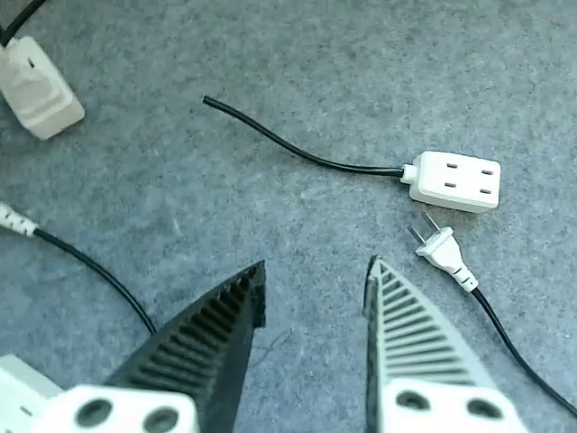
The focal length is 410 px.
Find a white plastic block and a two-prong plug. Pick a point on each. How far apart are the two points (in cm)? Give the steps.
White plastic block: at (452, 180), depth ≈ 23.6 cm
Two-prong plug: at (442, 252), depth ≈ 23.9 cm
Offset across the image ≈ 4.2 cm
Depth offset = 23.9 − 23.6 = 0.3 cm
Straight-line distance = √(offset across the image² + depth offset²) = √(4.2² + 0.3²) = 4.2 cm
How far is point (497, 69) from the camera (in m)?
0.275
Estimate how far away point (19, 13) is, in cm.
23.7
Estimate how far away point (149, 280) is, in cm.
22.4
